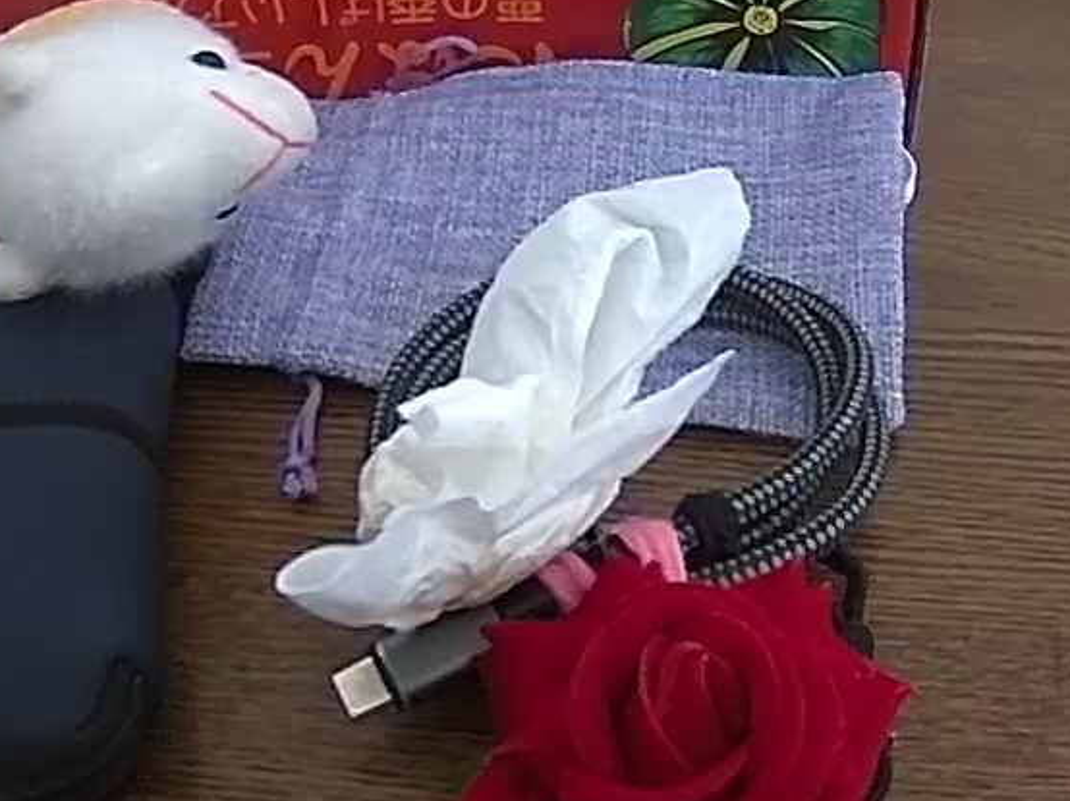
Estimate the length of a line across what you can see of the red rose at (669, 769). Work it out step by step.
Actual span ≈ 5.0 cm
Edge pixels: (489, 759), (869, 781)
Apparent span = √((869 − 489)² + (781 − 759)²) = 381 px
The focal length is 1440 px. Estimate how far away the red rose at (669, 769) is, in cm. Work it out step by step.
Depth = focal length × actual span ÷ apparent span = 1440 × 5.0 ÷ 381 = 18.9 cm
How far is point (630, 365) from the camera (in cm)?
21.5
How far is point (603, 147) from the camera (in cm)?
30.9
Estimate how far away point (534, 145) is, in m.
0.311
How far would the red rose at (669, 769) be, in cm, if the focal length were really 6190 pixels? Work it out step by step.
Depth = focal length × actual span ÷ apparent span = 6190 × 5.0 ÷ 381 = 81.2 cm
